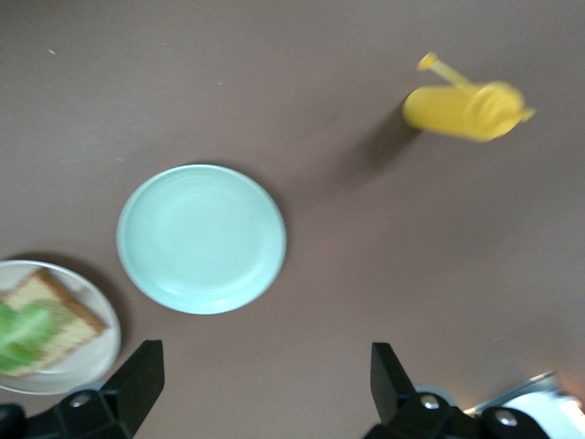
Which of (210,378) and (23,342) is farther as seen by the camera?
(210,378)

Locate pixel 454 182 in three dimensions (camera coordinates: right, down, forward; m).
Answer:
(0.217, -0.052, 0.477)

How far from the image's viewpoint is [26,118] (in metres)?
0.390

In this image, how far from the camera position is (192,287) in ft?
1.557

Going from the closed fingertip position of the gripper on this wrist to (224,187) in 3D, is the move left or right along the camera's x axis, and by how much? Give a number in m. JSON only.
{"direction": "left", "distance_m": 0.075}

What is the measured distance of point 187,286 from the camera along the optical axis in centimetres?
47.3

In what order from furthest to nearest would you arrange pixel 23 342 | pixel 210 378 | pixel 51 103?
1. pixel 210 378
2. pixel 23 342
3. pixel 51 103

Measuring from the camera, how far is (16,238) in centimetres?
43.1

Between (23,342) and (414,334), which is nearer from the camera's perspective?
(23,342)

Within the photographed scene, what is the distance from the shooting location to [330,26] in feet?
1.299

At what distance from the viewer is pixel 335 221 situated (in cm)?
47.6

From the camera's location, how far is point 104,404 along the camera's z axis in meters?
0.107

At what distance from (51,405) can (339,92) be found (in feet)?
1.961

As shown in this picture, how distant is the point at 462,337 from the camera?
57.0 centimetres

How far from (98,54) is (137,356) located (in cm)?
37.1

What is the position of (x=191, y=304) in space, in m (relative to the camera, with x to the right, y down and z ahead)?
(-0.138, 0.111, 0.471)

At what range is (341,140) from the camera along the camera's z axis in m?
0.440

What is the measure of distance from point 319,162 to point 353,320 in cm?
24.7

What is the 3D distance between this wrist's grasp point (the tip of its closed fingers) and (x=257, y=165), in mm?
305

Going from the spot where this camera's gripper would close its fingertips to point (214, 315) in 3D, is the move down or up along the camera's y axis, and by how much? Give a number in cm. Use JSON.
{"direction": "down", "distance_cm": 7.4}

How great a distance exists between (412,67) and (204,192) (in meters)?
0.293

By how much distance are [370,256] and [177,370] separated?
33.1cm

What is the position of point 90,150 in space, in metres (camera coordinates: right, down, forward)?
(-0.239, -0.082, 0.409)

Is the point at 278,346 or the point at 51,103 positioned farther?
the point at 278,346

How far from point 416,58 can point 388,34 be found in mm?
44

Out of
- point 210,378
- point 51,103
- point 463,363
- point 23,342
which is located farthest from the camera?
point 463,363

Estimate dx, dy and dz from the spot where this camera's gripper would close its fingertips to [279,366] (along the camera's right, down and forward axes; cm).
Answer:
(-1.3, 16.4, 38.0)
